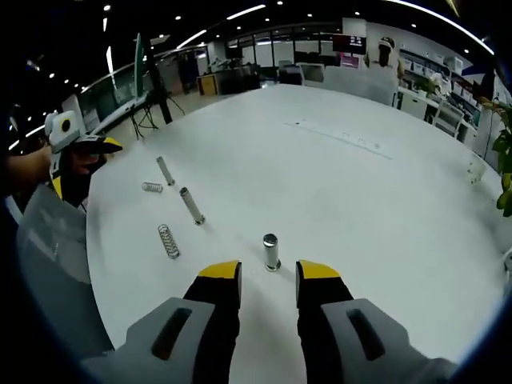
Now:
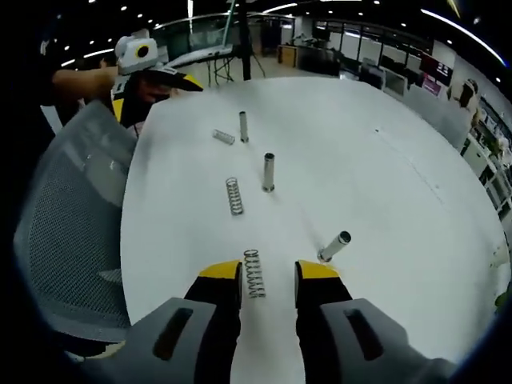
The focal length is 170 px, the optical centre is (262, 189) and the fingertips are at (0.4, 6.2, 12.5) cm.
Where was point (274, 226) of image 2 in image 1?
[212, 255]
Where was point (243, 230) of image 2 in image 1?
[184, 269]
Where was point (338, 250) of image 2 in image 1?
[276, 254]
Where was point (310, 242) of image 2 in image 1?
[252, 257]
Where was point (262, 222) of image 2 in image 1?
[200, 255]
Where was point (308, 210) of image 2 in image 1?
[241, 227]
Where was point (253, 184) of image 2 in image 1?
[186, 222]
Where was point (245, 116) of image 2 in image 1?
[163, 161]
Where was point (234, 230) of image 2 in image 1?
[176, 272]
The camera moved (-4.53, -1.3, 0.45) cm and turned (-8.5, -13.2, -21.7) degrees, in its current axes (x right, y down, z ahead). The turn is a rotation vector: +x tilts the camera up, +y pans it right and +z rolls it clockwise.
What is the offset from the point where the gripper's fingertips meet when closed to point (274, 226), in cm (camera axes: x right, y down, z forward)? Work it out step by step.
Same point in image 1: (212, 255)
Lens distortion: too large to triangulate
Estimated depth ≈ 19.6 cm
Right of the camera = (x − centre x) × depth ÷ focal length = (274 − 262) × 19.6 ÷ 170 = 1.4 cm
Down from the camera = (y − centre y) × depth ÷ focal length = (226 − 189) × 19.6 ÷ 170 = 4.3 cm
From the fingertips = (right, down, depth) − fingertips = (1.4, 4.3, 19.6) − (0.4, 6.2, 12.5) = (1.0, -1.9, 7.1) cm
Is that point where the fingertips would close? no
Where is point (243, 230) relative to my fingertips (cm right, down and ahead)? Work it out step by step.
Same point in image 1: (184, 269)
Lens distortion: too large to triangulate
Estimated depth ≈ 19.2 cm
Right of the camera ≈ -2.2 cm
Down from the camera ≈ 4.8 cm
From the fingertips = (right, down, depth) − fingertips = (-2.2, 4.8, 19.2) − (0.4, 6.2, 12.5) = (-2.6, -1.4, 6.7) cm
Is that point where the fingertips would close? no
